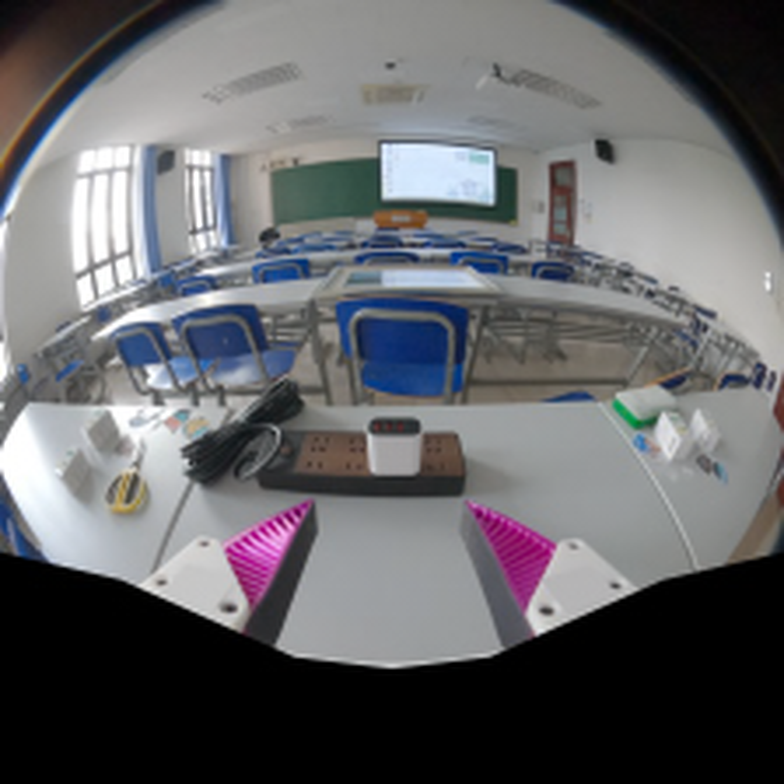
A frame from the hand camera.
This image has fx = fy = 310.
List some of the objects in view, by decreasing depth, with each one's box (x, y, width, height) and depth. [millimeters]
- green chalkboard: [273, 158, 245, 66], 5399 mm
- projector screen: [378, 140, 119, 66], 5309 mm
- wooden podium: [374, 210, 53, 18], 4871 mm
- blue curtain: [214, 154, 20, 91], 4352 mm
- blue chair: [452, 252, 56, 21], 1701 mm
- blue chair: [178, 276, 39, 22], 1630 mm
- blue chair: [112, 322, 98, 84], 966 mm
- blue chair: [172, 304, 126, 102], 952 mm
- blue chair: [336, 298, 133, 108], 888 mm
- brown power strip: [259, 430, 207, 67], 312 mm
- black coiled cable: [182, 378, 122, 105], 299 mm

